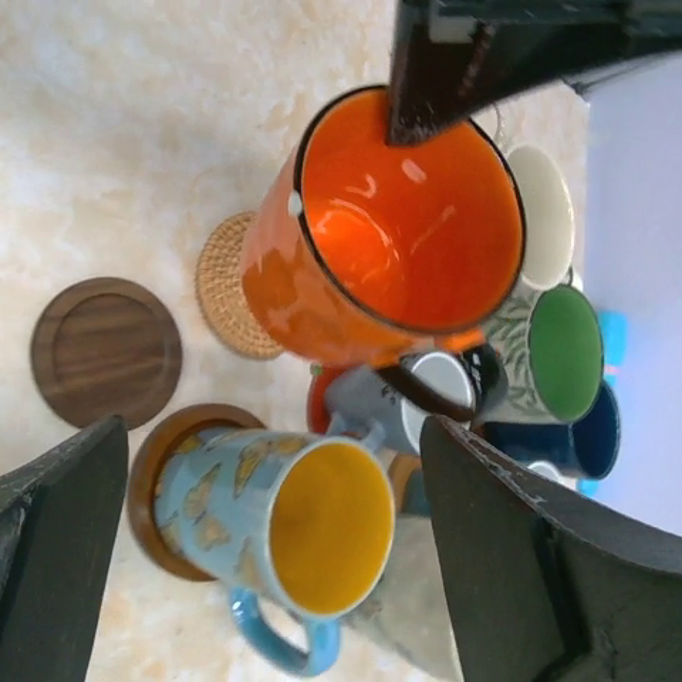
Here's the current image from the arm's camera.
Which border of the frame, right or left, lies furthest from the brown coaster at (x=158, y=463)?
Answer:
Right
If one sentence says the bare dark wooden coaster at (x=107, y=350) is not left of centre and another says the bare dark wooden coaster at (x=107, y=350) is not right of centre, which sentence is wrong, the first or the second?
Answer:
The first
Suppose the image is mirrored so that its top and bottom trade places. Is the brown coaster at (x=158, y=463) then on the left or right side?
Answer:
Left
